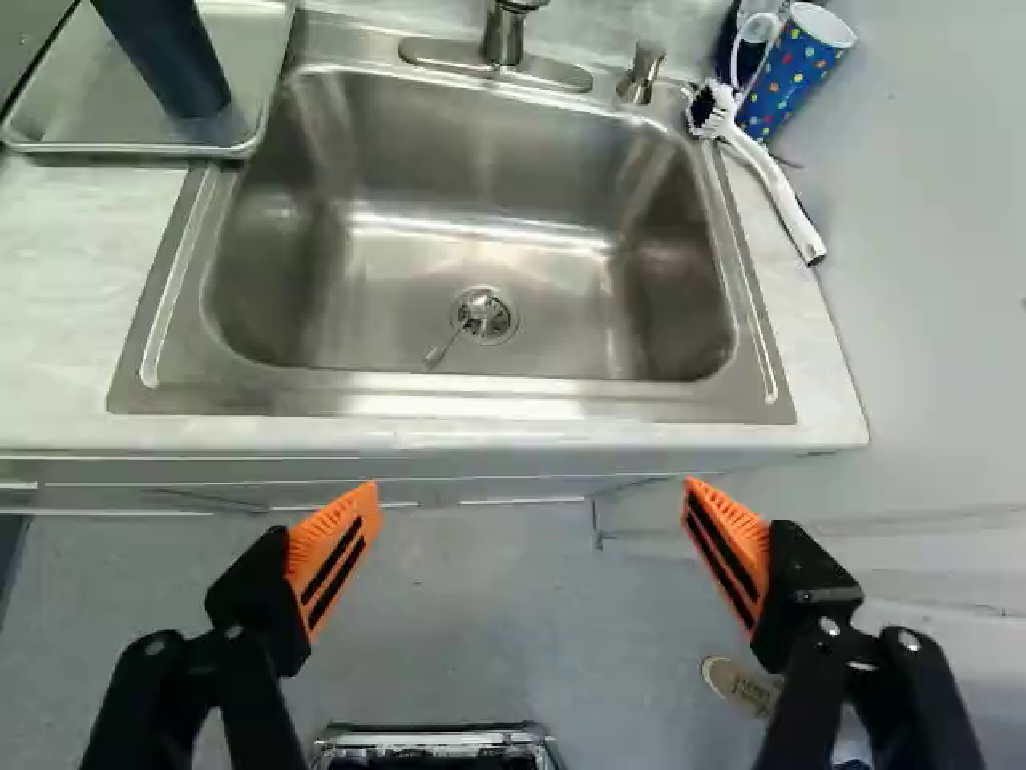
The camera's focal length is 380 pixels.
Length of the straight line joining the metal tray and the white-handled brush? Give it in centimetres. Answer in JSON.

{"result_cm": 77.6}

Measure the width of the sink from the image. Give it in centimetres. Answer in JSON.

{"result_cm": 62.3}

Which of these is closer to the viewer: the dark cup at (165,56) or the white-handled brush? Answer in JSON.

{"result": "dark cup"}

